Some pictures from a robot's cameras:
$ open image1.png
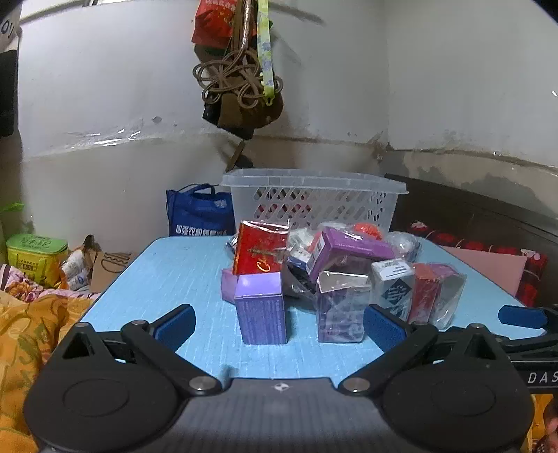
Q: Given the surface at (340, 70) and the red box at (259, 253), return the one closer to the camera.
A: the red box at (259, 253)
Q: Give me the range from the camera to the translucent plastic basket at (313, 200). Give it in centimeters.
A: approximately 35.3 centimeters
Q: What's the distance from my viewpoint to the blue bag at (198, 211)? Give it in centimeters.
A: approximately 88.8 centimeters
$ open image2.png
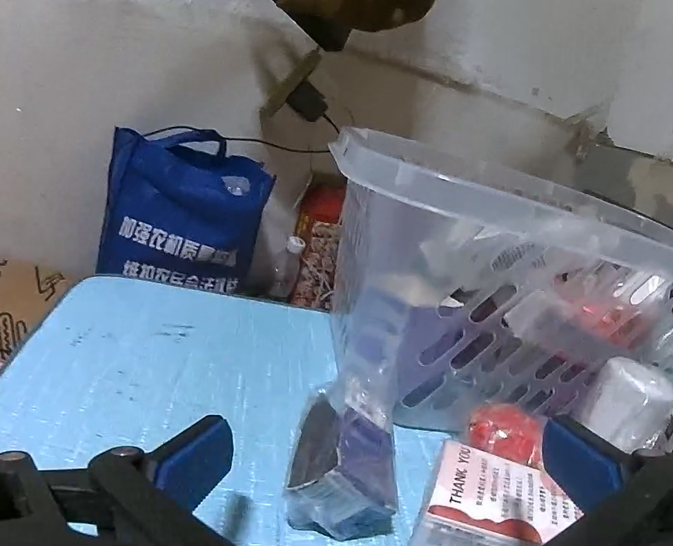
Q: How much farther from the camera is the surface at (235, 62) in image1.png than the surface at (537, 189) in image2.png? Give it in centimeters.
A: 30.3 centimeters
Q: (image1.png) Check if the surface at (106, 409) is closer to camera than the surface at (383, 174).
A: yep
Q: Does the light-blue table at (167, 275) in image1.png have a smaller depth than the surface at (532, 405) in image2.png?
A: nope
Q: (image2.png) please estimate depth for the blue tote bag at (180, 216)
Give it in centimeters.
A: approximately 73.4 centimeters
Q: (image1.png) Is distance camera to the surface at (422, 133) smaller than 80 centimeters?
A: nope
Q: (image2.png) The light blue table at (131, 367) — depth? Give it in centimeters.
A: approximately 24.8 centimeters
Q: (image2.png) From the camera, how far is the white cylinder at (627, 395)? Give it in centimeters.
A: approximately 20.0 centimeters
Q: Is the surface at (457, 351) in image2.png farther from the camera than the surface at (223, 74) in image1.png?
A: nope
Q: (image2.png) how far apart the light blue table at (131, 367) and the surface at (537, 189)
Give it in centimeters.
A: approximately 31.7 centimeters
